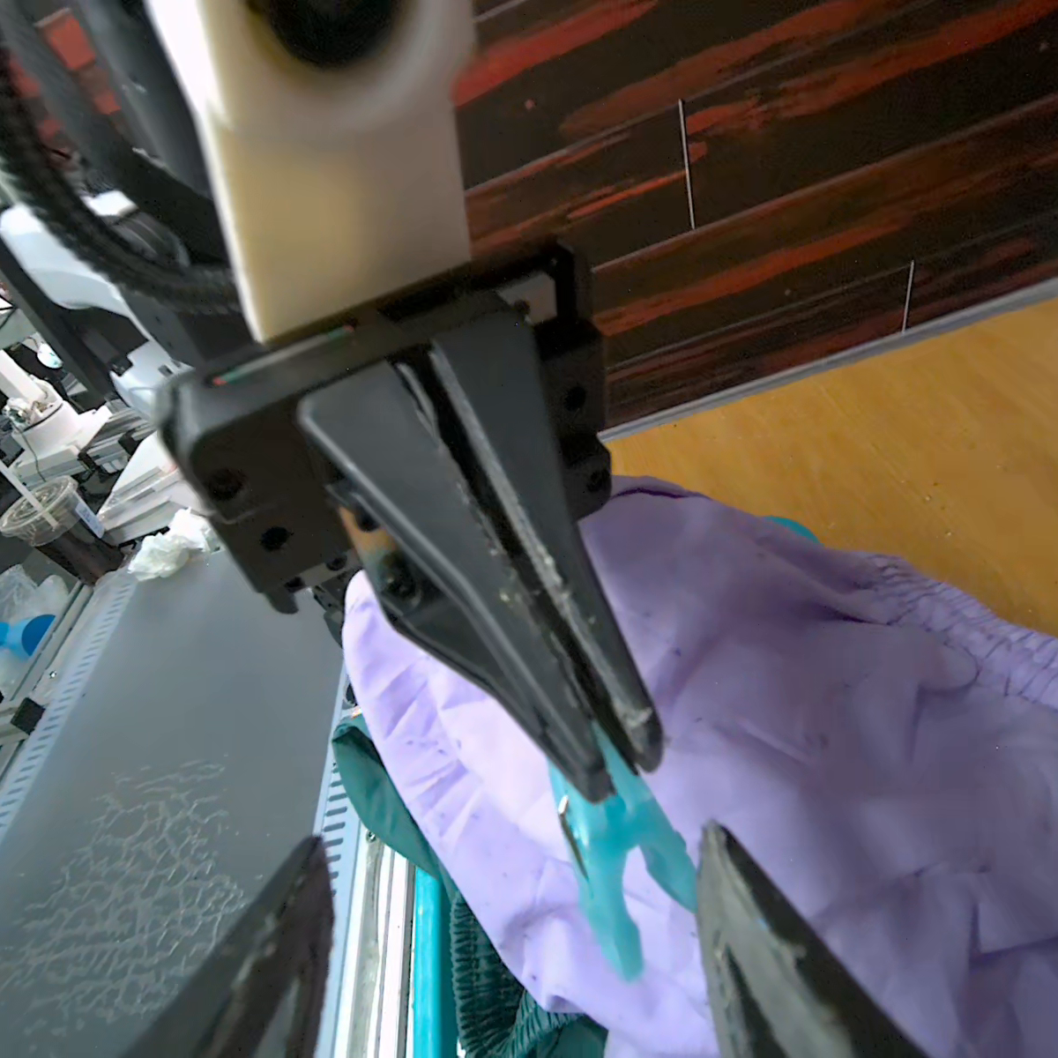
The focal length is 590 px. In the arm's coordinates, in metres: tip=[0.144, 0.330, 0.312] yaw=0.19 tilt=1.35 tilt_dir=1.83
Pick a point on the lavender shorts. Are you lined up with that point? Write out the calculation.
Lavender shorts: at (923, 732)
Where the gripper would land, going straight down: below the image
Gap right in the image ≈ 0.118 m
Gap up in the image ≈ 0.081 m
Image right, in the arm's axes = (cos(yaw), sin(yaw)) = (cos(0.19), sin(0.19)) = (0.982, 0.189)
Image up, in the arm's axes = (-sin(yaw), cos(yaw)) = (-0.189, 0.982)
Move = gap right * image right + gap up * image up = 0.118 * (0.982, 0.189) + 0.081 * (-0.189, 0.982) = (0.101, 0.102) m
Goal = tip + move = (0.144, 0.330) + (0.101, 0.102) = (0.245, 0.432) m
Length of the move = sqrt(0.101^2 + 0.102^2) = 0.144 m
Lined up (within 0.02 m)? 0.144 >= 0.02, so no
